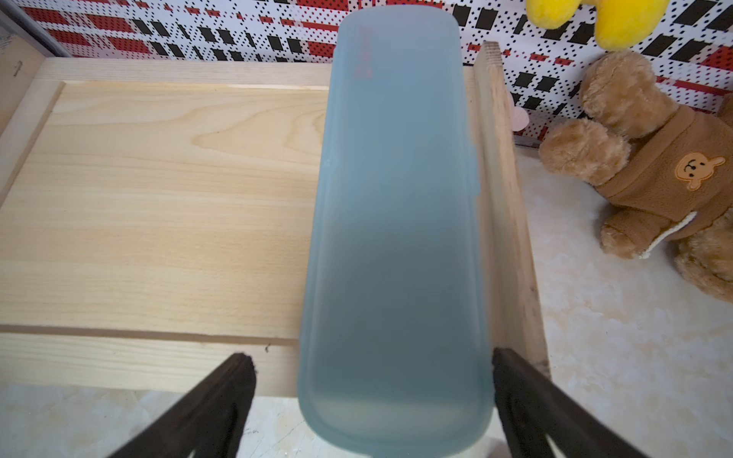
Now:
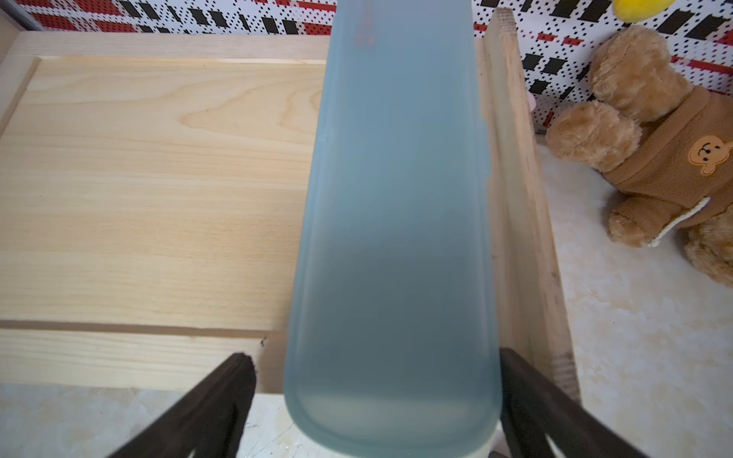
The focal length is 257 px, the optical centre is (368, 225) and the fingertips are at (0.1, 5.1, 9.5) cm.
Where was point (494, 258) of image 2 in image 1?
[483, 270]
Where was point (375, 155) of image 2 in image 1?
[372, 178]
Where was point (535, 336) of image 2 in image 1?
[516, 346]
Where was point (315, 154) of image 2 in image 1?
[321, 175]
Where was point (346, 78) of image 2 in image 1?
[347, 106]
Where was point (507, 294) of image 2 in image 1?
[493, 307]
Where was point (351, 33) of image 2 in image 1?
[352, 63]
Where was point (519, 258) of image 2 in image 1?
[502, 273]
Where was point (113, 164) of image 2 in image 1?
[130, 182]
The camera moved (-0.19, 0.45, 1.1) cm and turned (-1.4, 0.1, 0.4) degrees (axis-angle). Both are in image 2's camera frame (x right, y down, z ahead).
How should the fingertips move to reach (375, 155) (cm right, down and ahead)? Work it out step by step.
In image 1: (372, 178)
Lens distortion: small
With the camera's turn undone = (372, 178) rotated by (1.4, -0.1, -0.4) degrees = (371, 171)
Disparity in y = 171 − 155 = 16 px
Pixels from centre = 171 − 225 = -54 px
Depth = (focal length × move down − pixels from centre × move ahead) / disparity = (257 × 0.45 − (-54) × 1.1) / 16 = (115.65 − (-59.4)) / 16 = 175.05 / 16 = 10.9 cm
Right of the camera ≈ 0.3 cm
Down from the camera ≈ -2.8 cm
From the fingertips = (right, down, depth) − fingertips = (0.3, -2.8, 10.9) − (0.1, 5.1, 9.5) = (0.2, -7.9, 1.4) cm
Would closing now pinch that exact spot? no
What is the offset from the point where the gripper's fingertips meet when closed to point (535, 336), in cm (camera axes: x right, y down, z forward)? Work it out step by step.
In image 1: (516, 346)
Lens distortion: small
With the camera's turn undone = (516, 346) rotated by (1.4, -0.1, -0.4) degrees = (515, 337)
Disparity in x = 515 − 535 = -20 px
Pixels from centre = 515 − 368 = 147 px
Depth = (focal length × move right − pixels from centre × move ahead) / disparity = (257 × (-0.19) − 147 × 1.1) / (-20) = (-48.83 − 161.7) / (-20) = -210.53 / (-20) = 10.5 cm
Right of the camera ≈ 6.8 cm
Down from the camera ≈ 4.3 cm
From the fingertips = (right, down, depth) − fingertips = (6.8, 4.3, 10.5) − (0.1, 5.1, 9.5) = (6.7, -0.8, 1.0) cm
Would closing now pinch that exact spot? no
